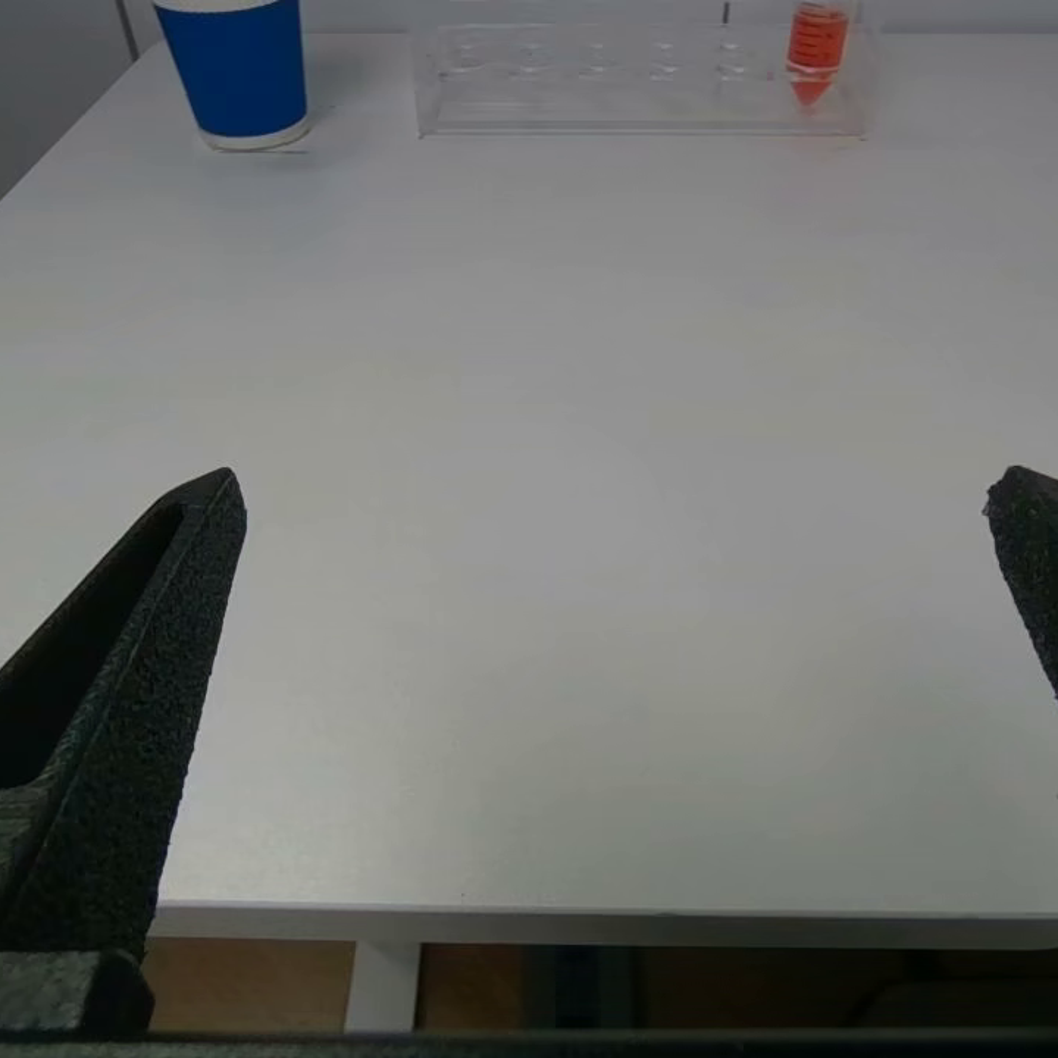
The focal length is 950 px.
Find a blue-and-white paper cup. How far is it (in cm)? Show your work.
Pixel: (252, 71)
Opposite edges: (180, 77), (301, 67)
Size in pixels = sqrt((301 - 180)^2 + (77 - 67)^2) = 121 px
Real size ≈ 6.1 cm
Distance = focal length * real size / size in pixels = 950 * 6.1 / 121 = 47.9 cm
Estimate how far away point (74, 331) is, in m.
0.384
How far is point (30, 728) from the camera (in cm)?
8.2
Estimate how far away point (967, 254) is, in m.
0.422
